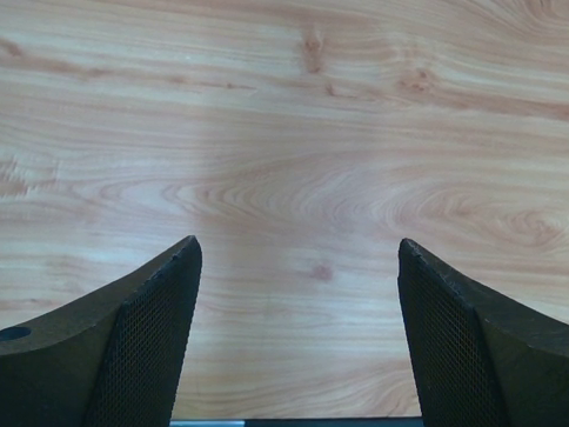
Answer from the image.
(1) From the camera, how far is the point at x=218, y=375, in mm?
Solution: 353
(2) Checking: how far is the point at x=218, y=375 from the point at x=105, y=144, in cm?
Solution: 18.9
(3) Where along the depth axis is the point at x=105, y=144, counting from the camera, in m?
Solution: 0.326
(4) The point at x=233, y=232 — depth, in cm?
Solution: 34.6
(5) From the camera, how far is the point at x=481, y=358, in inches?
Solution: 3.2
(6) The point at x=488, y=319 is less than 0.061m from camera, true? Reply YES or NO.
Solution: NO
